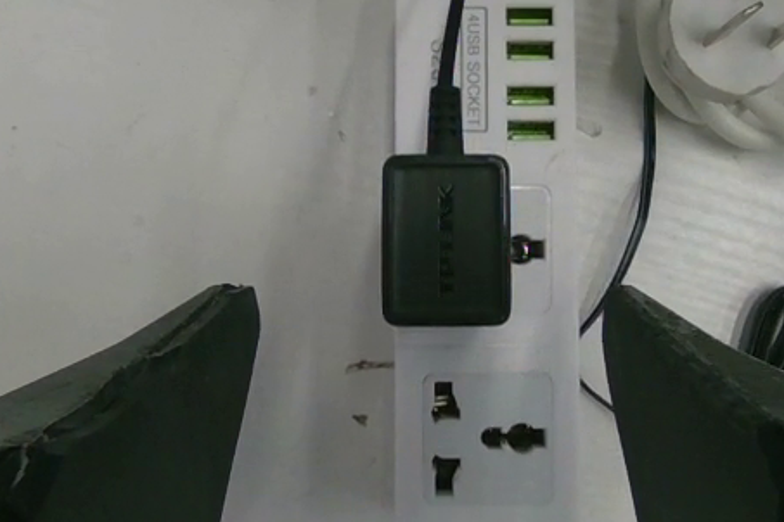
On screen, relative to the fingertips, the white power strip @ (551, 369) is lower.
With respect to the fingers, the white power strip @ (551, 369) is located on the right.
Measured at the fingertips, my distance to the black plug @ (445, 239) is 14 mm.
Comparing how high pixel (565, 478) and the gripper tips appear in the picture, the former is lower.
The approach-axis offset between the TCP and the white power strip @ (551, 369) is 10 mm.
